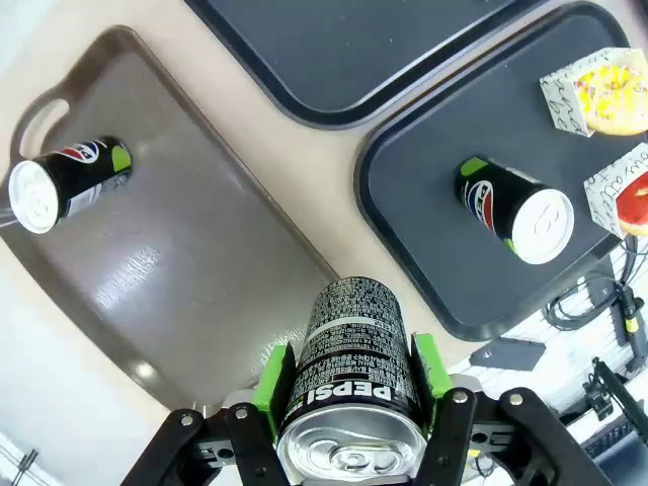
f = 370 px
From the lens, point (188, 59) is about 27.1 centimeters away.
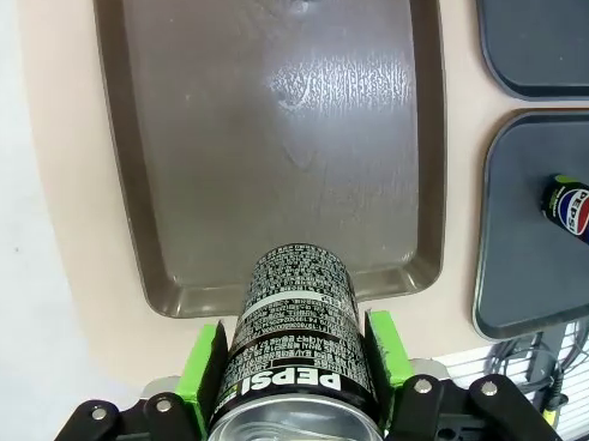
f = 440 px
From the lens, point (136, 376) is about 46.3 centimeters away.
